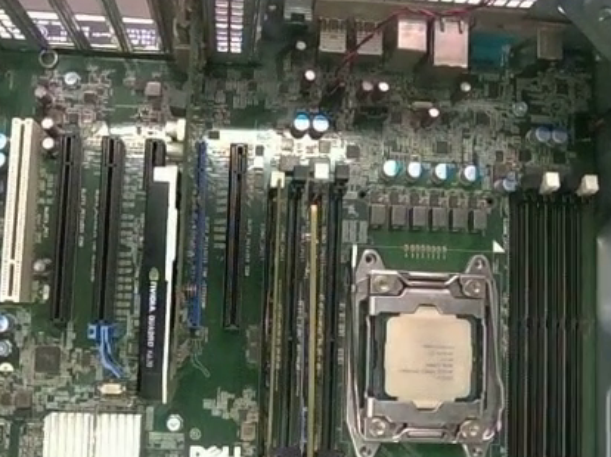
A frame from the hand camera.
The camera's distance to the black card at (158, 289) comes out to 21.1 cm.
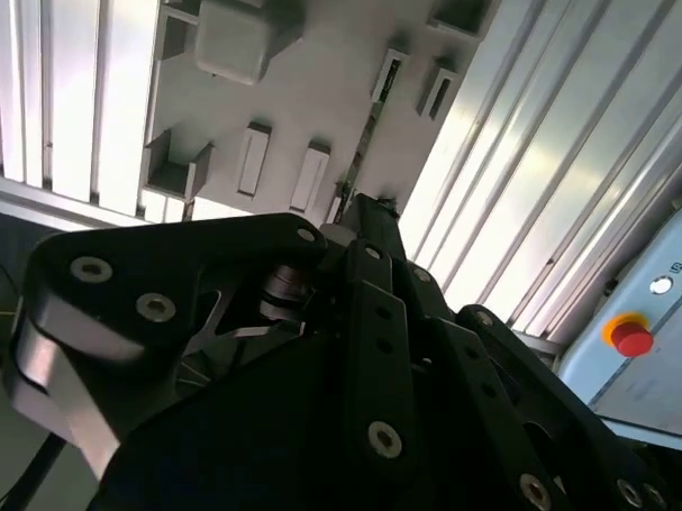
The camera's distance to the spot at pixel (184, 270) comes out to 8.3 cm.
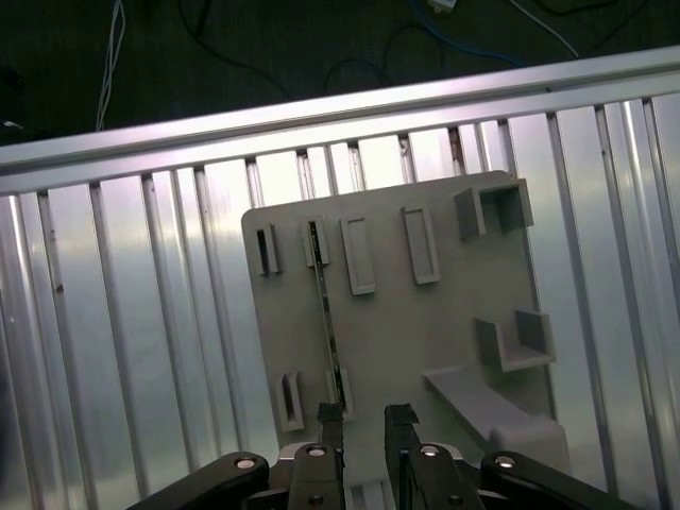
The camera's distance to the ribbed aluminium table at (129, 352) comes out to 31.6 cm.
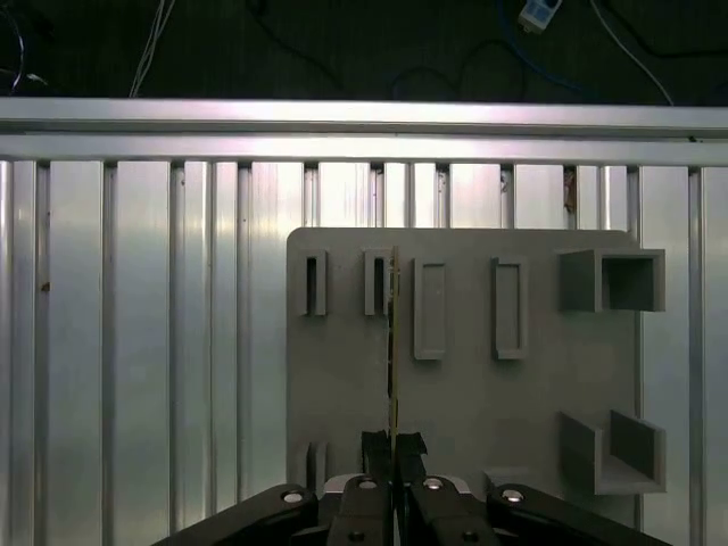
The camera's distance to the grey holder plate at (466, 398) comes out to 26.3 cm.
